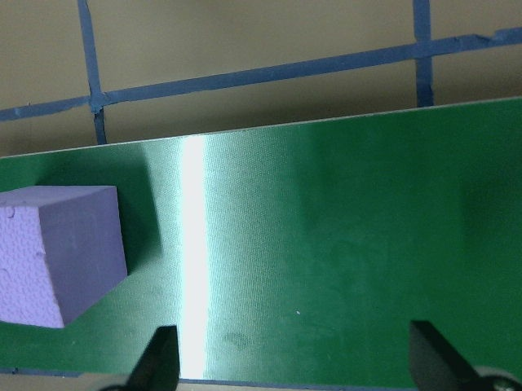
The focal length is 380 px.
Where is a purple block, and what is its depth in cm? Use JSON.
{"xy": [56, 252], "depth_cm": 18.3}
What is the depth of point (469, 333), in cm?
18.9
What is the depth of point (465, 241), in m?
0.184
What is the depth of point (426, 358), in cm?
13.0
